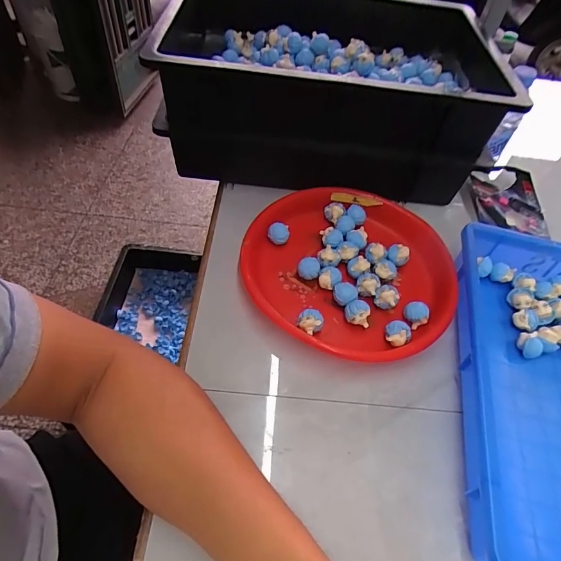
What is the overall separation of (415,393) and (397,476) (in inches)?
3.47

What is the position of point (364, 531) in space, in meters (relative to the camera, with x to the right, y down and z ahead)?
(0.071, 0.212, 0.329)

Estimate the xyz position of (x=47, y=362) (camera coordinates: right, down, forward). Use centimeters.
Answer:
(-18.0, 6.4, 30.1)

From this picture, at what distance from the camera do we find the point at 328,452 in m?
0.367

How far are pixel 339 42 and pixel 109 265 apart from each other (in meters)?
1.041

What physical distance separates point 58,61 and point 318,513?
75.00 inches

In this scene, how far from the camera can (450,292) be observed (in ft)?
1.439

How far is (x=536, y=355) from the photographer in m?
0.431

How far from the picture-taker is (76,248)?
135.6 centimetres

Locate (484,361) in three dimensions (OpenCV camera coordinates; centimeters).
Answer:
(22.3, 8.8, 42.6)

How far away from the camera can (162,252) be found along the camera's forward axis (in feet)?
4.077

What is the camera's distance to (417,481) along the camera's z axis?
14.00 inches

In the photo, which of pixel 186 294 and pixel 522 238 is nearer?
pixel 522 238

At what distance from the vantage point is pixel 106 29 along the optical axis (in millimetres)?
1501

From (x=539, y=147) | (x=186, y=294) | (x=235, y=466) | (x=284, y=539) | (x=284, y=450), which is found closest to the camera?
(x=284, y=539)

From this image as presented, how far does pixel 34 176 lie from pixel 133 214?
17.52 inches

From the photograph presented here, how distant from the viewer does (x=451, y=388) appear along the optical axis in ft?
1.370

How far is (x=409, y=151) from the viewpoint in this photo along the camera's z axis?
1.638 ft

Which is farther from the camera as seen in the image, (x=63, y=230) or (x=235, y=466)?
(x=63, y=230)

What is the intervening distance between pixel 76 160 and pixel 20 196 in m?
0.259

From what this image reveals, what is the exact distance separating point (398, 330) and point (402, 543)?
19.4 centimetres

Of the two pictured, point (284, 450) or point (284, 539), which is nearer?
point (284, 539)

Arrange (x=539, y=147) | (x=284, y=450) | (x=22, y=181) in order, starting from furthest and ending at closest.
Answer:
1. (x=22, y=181)
2. (x=539, y=147)
3. (x=284, y=450)
